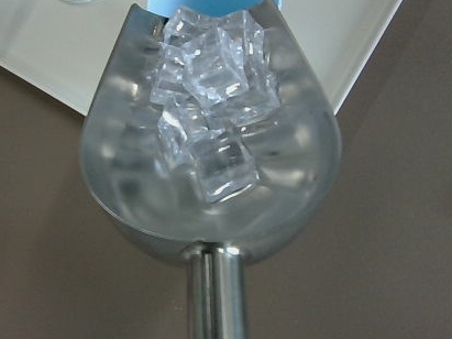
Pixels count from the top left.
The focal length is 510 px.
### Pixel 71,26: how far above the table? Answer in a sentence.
Its height is 0 mm.

